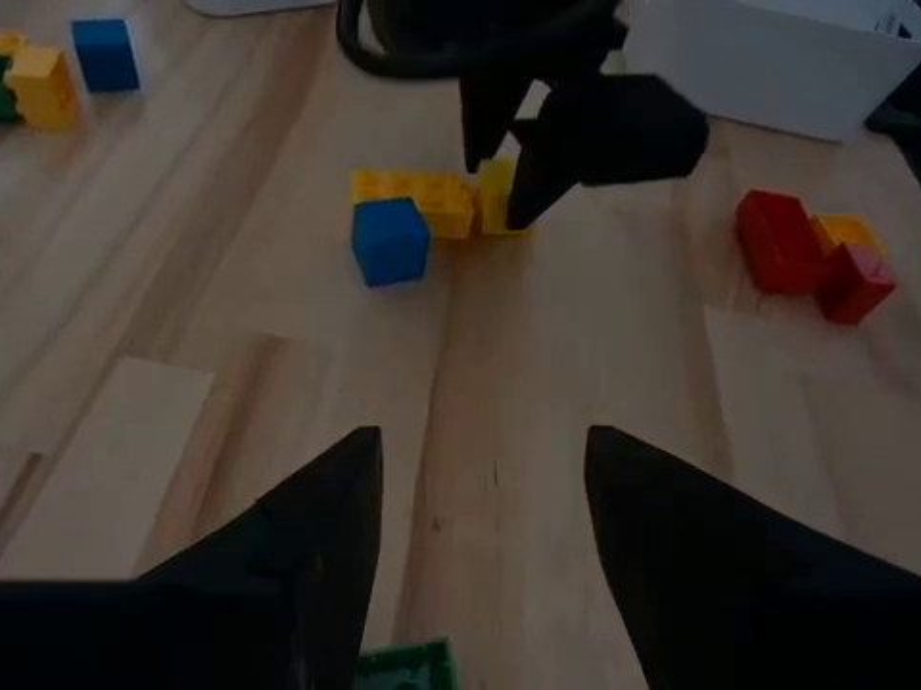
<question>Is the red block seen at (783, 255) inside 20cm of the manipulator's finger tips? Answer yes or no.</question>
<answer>no</answer>
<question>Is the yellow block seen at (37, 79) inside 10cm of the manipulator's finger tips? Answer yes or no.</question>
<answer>no</answer>
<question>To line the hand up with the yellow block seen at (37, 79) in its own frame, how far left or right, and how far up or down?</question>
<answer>left by 22.0cm and up by 7.9cm</answer>
